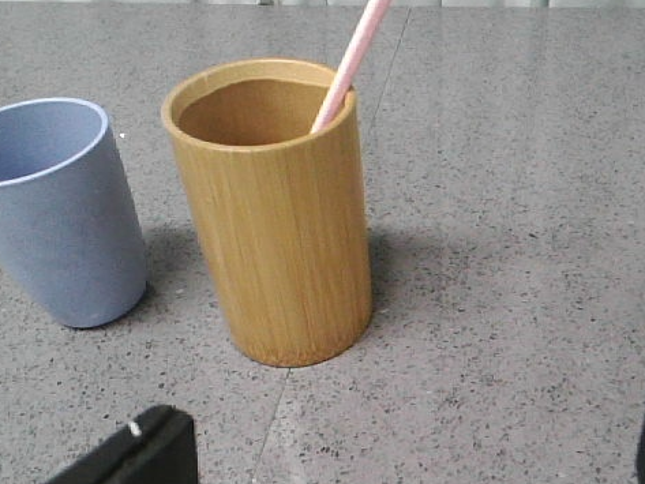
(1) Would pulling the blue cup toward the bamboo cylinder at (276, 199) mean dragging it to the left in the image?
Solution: No.
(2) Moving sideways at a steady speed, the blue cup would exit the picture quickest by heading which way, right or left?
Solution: Left.
